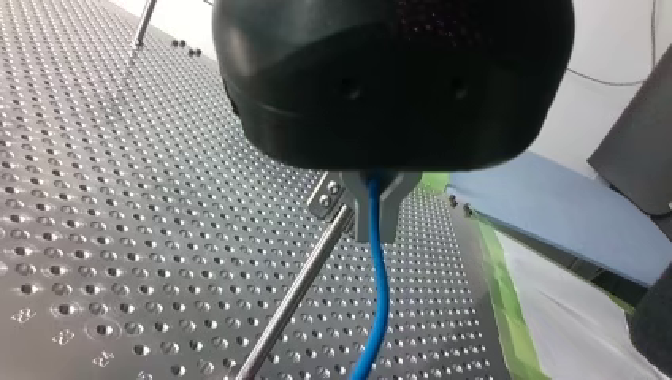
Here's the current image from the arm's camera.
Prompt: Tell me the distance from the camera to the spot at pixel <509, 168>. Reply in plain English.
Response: The spot at pixel <509, 168> appears at a camera distance of 111.9 centimetres.

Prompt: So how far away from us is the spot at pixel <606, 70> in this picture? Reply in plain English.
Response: The camera is separated from the spot at pixel <606, 70> by 135.0 centimetres.

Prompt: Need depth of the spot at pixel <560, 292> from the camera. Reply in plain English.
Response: The spot at pixel <560, 292> has a depth from the camera of 70.2 centimetres.

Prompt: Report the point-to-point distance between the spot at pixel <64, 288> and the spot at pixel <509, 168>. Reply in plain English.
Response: The distance from the spot at pixel <64, 288> to the spot at pixel <509, 168> is 103.3 centimetres.

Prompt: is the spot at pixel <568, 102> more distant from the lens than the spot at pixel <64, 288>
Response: yes

